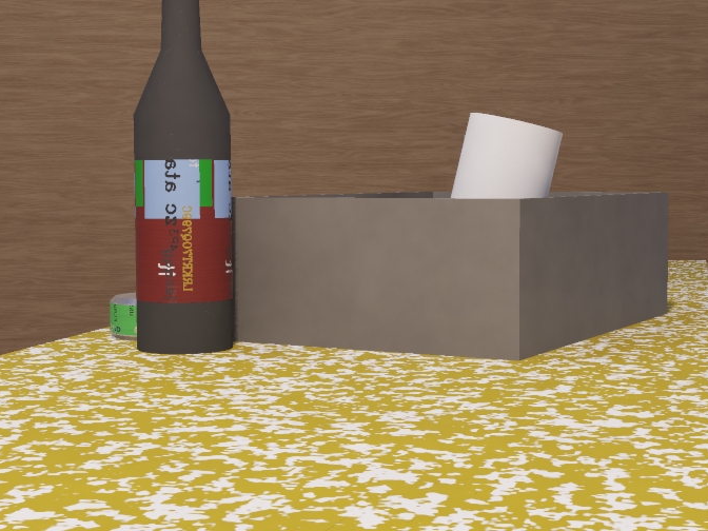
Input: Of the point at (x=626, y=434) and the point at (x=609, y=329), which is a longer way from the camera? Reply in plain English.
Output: The point at (x=609, y=329) is deeper.
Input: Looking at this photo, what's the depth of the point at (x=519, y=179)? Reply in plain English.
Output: About 106.0cm from the camera.
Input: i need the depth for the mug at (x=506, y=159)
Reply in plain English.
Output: Somewhere near 105.8cm.
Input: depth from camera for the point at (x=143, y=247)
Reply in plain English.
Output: Around 104.5cm.
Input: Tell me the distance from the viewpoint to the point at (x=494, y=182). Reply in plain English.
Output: Close to 106.1cm.
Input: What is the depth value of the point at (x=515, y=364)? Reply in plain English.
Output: 97.6cm.
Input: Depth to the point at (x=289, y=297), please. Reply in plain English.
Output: Looks like 108.8cm.
